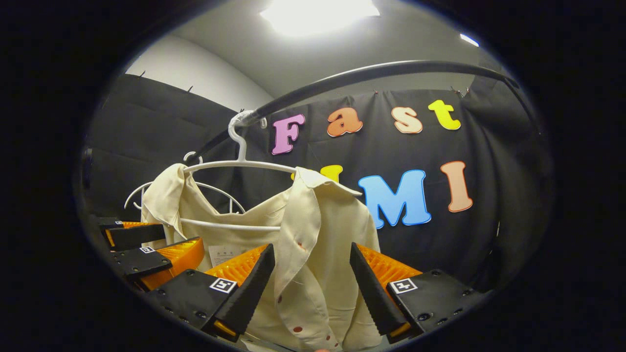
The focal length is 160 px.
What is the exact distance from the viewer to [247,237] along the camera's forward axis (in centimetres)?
20.6

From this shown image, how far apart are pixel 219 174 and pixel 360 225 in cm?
107.7

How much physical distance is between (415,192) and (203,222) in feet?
2.595

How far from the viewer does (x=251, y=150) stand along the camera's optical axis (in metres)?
1.135

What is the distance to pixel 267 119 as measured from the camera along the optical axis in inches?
47.11

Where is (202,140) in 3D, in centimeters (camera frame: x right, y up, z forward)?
(-81.1, 32.8, 89.2)

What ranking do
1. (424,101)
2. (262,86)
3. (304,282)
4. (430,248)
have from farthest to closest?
(262,86) > (424,101) > (430,248) > (304,282)

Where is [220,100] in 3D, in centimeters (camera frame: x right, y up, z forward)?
(-141.5, 135.6, 175.3)

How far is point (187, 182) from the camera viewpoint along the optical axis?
0.557 feet

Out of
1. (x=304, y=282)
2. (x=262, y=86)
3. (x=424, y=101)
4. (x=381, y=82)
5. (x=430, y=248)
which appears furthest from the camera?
(x=262, y=86)

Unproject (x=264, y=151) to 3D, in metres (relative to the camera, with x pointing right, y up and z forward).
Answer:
(-0.368, 0.234, 1.095)

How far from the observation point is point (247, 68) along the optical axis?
1.845m

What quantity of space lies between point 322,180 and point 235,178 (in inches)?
42.15

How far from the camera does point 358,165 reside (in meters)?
0.800

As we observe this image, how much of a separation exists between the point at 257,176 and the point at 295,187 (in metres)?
0.930

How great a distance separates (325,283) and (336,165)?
2.409 feet

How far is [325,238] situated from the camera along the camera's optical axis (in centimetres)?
19.2

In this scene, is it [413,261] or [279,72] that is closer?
[413,261]

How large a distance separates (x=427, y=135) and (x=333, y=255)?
34.54 inches

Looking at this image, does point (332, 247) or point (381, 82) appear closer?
point (332, 247)

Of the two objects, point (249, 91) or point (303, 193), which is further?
point (249, 91)

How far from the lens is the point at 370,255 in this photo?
113 mm

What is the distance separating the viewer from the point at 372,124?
83.2cm
